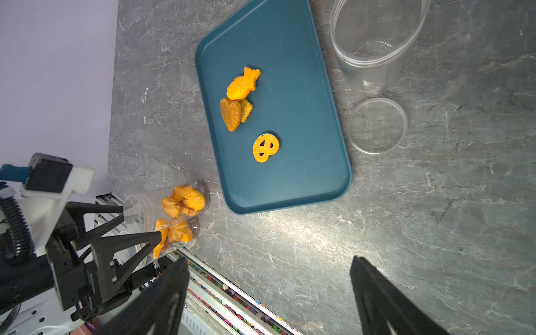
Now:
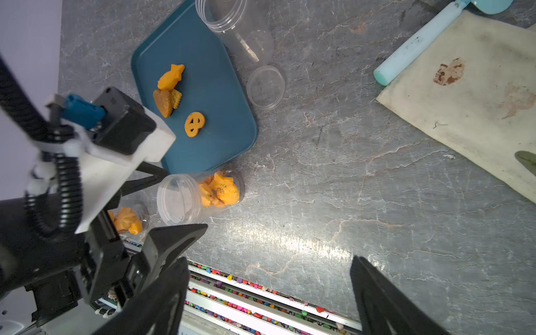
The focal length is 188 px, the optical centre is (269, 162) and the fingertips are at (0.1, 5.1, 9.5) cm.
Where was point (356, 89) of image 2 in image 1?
[532, 163]
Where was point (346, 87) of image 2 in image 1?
[512, 156]
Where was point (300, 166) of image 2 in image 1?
[404, 239]
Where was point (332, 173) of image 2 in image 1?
[453, 265]
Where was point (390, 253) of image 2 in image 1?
out of view
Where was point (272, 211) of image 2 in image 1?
[350, 277]
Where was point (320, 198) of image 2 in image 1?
[426, 288]
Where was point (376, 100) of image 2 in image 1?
out of view
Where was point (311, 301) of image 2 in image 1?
out of view
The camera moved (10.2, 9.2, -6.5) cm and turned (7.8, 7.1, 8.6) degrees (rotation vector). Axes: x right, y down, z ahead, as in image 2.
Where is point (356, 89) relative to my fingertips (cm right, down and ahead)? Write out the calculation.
Same point in image 1: (532, 163)
Lens distortion: small
Without the rotation = (532, 163) rotated by (-7.8, -7.1, -8.6) degrees = (472, 154)
Parallax in x = 472 − 356 = 116 px
Pixels from centre = 472 − 269 = 203 px
Depth = (focal length × move right − pixels from centre × move ahead) / parallax = (188 × 10.2 − 203 × (-6.5)) / 116 = (1917.6 − (-1319.5)) / 116 = 3237.1 / 116 = 27.9 cm
Right of the camera ≈ 13.0 cm
Down from the camera ≈ -10.1 cm
From the fingertips = (right, down, depth) − fingertips = (13.0, -10.1, 27.9) − (0.1, 5.1, 9.5) = (12.9, -15.2, 18.4) cm
If I closed now, would that point be between the fingertips? no
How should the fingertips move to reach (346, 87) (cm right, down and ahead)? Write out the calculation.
Same point in image 1: (512, 156)
Lens distortion: small
Without the rotation = (512, 156) rotated by (-7.8, -7.1, -8.6) degrees = (456, 151)
Parallax in x = 456 − 346 = 110 px
Pixels from centre = 456 − 269 = 187 px
Depth = (focal length × move right − pixels from centre × move ahead) / parallax = (188 × 10.2 − 187 × (-6.5)) / 110 = (1917.6 − (-1215.5)) / 110 = 3133.1 / 110 = 28.5 cm
Right of the camera ≈ 11.6 cm
Down from the camera ≈ -10.6 cm
From the fingertips = (right, down, depth) − fingertips = (11.6, -10.6, 28.5) − (0.1, 5.1, 9.5) = (11.5, -15.7, 19.0) cm
If I closed now, would that point be between the fingertips? no
